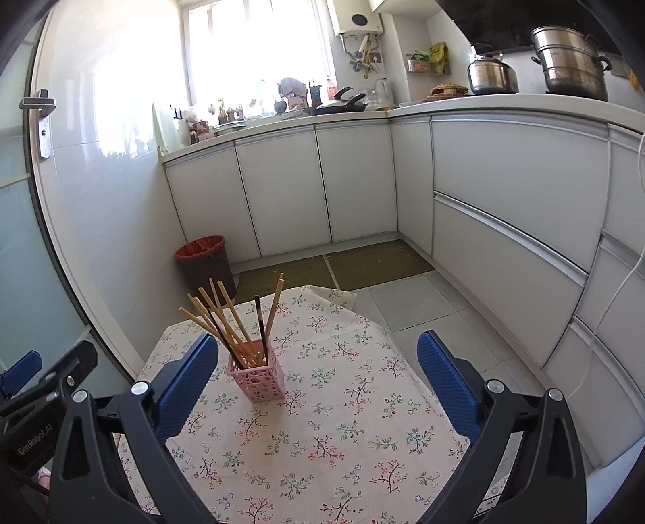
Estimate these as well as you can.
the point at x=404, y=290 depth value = 1056 mm.
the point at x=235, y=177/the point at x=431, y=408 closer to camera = The point at x=431, y=408.
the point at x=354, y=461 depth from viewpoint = 285 mm.
